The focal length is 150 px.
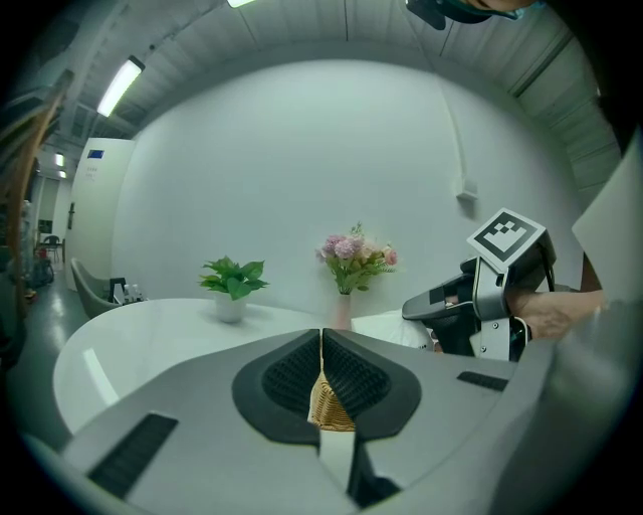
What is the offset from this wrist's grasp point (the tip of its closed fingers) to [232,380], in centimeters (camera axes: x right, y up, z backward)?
(-4.3, 0.4, 6.5)

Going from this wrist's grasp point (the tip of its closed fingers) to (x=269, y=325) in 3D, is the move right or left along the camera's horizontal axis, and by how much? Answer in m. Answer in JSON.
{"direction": "left", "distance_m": 0.168}

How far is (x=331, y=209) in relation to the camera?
54.9cm

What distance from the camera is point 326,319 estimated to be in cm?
53.8

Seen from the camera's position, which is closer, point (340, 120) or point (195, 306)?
point (195, 306)

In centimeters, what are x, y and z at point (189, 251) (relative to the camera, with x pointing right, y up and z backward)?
(-68.4, 2.5, -64.2)

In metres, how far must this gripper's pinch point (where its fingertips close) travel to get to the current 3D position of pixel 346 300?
0.360

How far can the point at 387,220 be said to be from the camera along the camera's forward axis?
52.6cm

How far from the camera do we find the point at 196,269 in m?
0.637

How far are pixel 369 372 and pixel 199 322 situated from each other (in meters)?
0.492

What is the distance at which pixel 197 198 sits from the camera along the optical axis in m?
0.635

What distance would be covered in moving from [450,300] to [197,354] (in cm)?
45.8

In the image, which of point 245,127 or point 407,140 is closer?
point 407,140

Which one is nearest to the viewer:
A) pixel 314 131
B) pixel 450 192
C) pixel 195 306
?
pixel 195 306

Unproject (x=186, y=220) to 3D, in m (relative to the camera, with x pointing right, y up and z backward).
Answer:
(-0.723, 0.193, -0.645)

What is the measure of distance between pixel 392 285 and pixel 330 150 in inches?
23.15

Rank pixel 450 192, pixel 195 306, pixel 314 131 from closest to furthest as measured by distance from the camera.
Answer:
pixel 195 306 < pixel 450 192 < pixel 314 131

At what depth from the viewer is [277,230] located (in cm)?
57.5

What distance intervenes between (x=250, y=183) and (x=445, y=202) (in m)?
0.825

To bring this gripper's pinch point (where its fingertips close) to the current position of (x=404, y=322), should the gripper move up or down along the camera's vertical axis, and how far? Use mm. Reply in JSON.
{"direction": "down", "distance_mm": 42}

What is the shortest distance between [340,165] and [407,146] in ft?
1.027

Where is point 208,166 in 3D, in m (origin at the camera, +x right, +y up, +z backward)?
(-0.601, 0.482, -0.628)

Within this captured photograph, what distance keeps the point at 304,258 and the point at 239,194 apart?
41.3 cm

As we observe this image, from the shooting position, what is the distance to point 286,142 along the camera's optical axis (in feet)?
1.871

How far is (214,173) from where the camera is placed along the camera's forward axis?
621mm

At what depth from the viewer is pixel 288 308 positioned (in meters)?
0.573

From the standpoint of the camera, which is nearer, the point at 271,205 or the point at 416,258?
the point at 416,258
